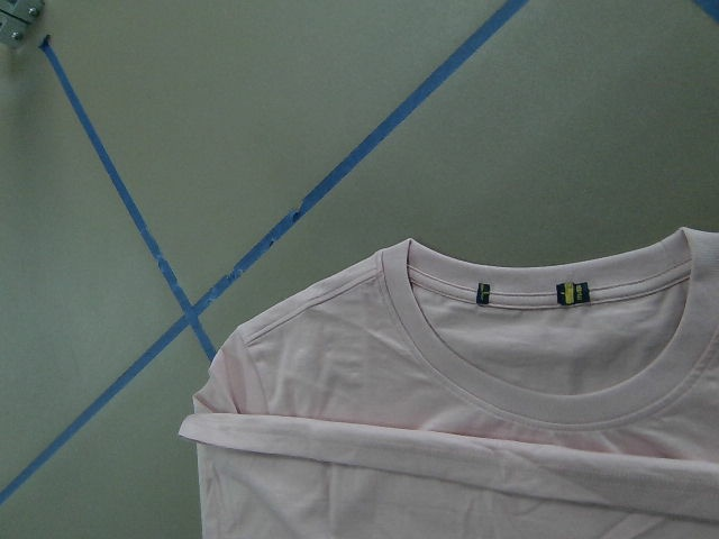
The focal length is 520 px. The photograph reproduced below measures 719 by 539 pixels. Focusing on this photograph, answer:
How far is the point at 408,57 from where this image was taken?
35.0 cm

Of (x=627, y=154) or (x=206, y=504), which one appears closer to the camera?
(x=627, y=154)

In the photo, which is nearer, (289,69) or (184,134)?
(289,69)

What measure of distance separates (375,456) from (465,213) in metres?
0.17

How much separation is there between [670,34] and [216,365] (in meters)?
0.37

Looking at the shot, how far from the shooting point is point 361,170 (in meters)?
0.36

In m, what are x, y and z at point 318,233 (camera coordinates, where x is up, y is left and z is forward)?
(0.025, 0.030, 0.373)

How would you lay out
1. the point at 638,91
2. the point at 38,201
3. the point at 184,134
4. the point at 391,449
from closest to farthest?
1. the point at 638,91
2. the point at 391,449
3. the point at 184,134
4. the point at 38,201

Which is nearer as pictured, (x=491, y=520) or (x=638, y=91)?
(x=638, y=91)

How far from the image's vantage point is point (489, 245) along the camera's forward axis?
0.32 m

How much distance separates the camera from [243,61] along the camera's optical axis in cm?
41.4

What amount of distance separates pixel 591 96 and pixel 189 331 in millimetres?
336

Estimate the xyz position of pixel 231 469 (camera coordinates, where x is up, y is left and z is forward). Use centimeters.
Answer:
(-15.5, 9.8, 39.7)

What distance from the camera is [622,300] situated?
11.23 inches

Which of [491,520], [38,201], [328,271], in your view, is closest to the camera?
[491,520]

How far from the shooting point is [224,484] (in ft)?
1.31

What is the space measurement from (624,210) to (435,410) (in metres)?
0.16

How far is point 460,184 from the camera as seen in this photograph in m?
0.33

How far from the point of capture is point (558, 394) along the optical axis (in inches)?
11.64

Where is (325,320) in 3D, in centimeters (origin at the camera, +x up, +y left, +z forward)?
(-3.7, 2.5, 36.7)

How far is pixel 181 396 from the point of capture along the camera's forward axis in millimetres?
423

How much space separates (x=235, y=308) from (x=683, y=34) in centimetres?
33.8

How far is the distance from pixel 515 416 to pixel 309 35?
0.30m
